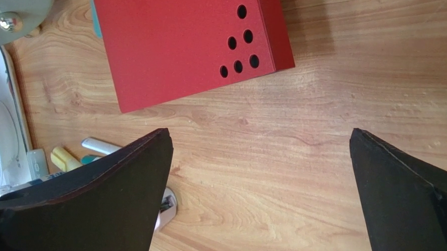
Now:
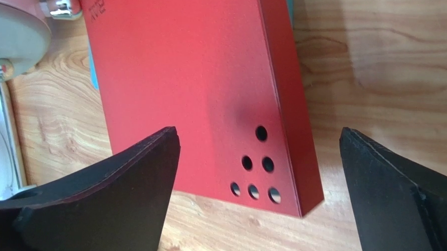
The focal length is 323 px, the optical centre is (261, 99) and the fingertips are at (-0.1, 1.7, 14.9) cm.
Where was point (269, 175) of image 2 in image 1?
[250, 45]
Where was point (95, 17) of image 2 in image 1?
out of view
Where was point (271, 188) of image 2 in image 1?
[251, 56]
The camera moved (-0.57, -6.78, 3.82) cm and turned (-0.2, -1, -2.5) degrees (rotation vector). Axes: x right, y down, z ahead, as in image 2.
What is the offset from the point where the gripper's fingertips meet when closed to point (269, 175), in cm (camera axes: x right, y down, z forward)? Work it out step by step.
Match in image 1: (250, 45)
Lens distortion: small
Corrected for the turn = (250, 45) rotated by (0.2, 1, 2.5) degrees = (258, 44)
Disparity in y = 44 - 175 = -131 px
Pixels from centre = 44 - 99 = -55 px
Depth = (focal length * move down - pixels from centre * move ahead) / disparity = (323 * (-6.78) - (-55) * 3.82) / (-131) = (-2189.94 - (-210.1)) / (-131) = -1979.84 / (-131) = 15.1 cm
Right of the camera = (x - centre x) * depth / focal length = (269 - 261) * 15.1 / 323 = 0.4 cm
Down from the camera = (y - centre y) * depth / focal length = (175 - 99) * 15.1 / 323 = 3.6 cm
Offset = (right, down, depth) - fingertips = (0.4, 3.6, 15.1) - (-0.1, 1.7, 14.9) = (0.5, 1.9, 0.2) cm
Between the fingers? maybe
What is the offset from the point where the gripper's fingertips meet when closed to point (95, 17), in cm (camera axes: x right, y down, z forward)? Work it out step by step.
Match in image 1: out of view, so can't triangulate
Depth by eye ≈ 27.1 cm
Right of the camera ≈ -14.1 cm
Down from the camera ≈ -6.9 cm
Offset = (right, down, depth) - fingertips = (-14.1, -6.9, 27.1) - (-0.1, 1.7, 14.9) = (-14.0, -8.6, 12.2) cm
Between the fingers? no
